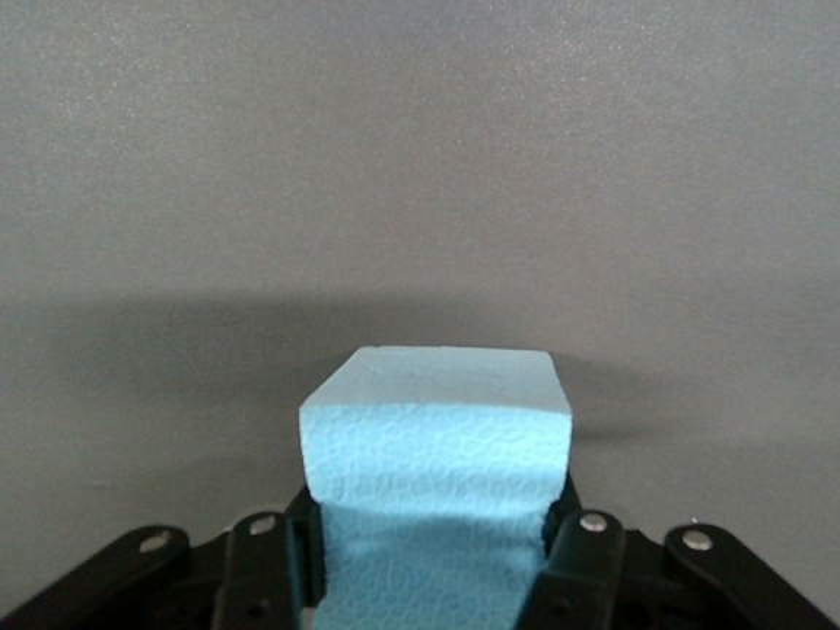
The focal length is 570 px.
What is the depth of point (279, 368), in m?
0.178
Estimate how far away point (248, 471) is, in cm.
18.2
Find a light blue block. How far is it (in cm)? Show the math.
Location: (435, 448)
Edge pixels: (309, 488), (562, 488)
Apparent span = 562 - 309 = 253 px
Physical span ≈ 5.7 cm
Depth = focal length × physical span / apparent span = 570 × 5.7 / 253 = 12.8 cm
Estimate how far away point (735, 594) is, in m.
0.092
